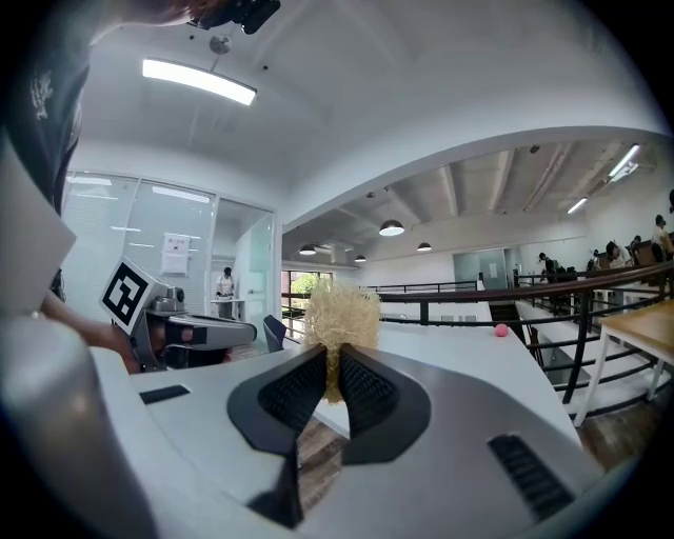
farther from viewpoint the spot at pixel column 273, row 173 vs the spot at pixel column 464, row 220 ... the spot at pixel column 464, row 220
depth reading for the spot at pixel column 479, row 285 ... 4.44 m
which farther the spot at pixel column 364, row 211 vs the spot at pixel column 388, row 130 ... the spot at pixel column 364, row 211
straight-line distance the spot at pixel column 457, row 216 to the spot at pixel column 273, row 173 ... 6.52 m
the spot at pixel column 457, row 216 distance from viewpoint ... 5.28 m
the spot at pixel column 228, row 192 z-depth ... 2.03 m
spatial distance the spot at pixel column 228, row 192 to the spot at pixel column 388, row 130 ... 2.38 m
